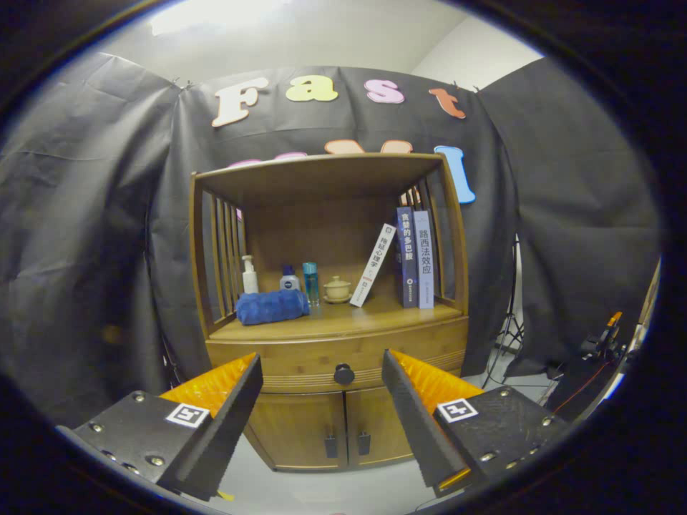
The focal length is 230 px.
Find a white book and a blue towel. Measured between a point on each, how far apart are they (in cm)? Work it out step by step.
White book: pixel (386, 237), depth ≈ 58.3 cm
Blue towel: pixel (262, 308), depth ≈ 50.7 cm
Difference across the image ≈ 35.7 cm
Depth difference = 58.3 - 50.7 = 7.6 cm
Straight-line distance = sqrt(difference across the image^2 + depth difference^2) = sqrt(35.7^2 + 7.6^2) = 36.5 cm
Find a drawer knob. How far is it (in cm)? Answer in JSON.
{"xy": [344, 374], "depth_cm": 38.8}
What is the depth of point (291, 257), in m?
0.768
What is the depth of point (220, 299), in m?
0.517
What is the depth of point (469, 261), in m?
0.828
